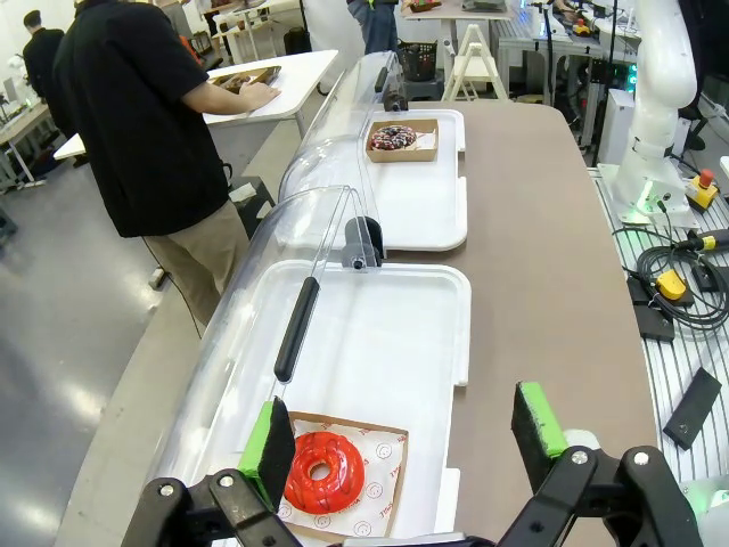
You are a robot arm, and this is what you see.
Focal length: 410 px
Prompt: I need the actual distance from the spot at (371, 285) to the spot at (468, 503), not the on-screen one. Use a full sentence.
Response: The distance from the spot at (371, 285) to the spot at (468, 503) is 31.8 cm.

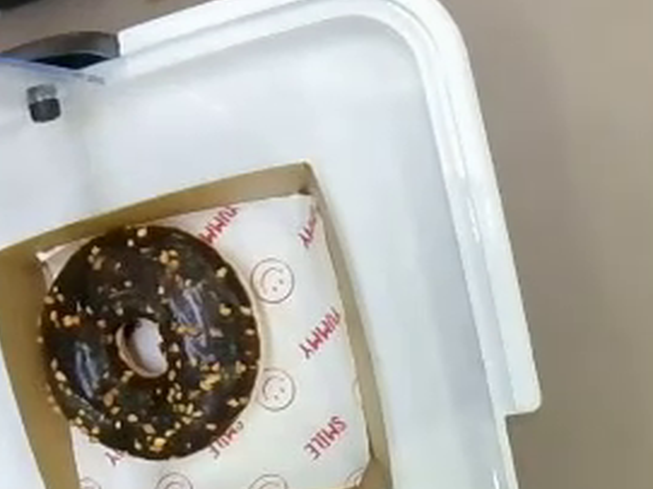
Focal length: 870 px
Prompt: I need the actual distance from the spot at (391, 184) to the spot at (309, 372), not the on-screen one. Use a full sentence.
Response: The distance from the spot at (391, 184) to the spot at (309, 372) is 8.3 cm.

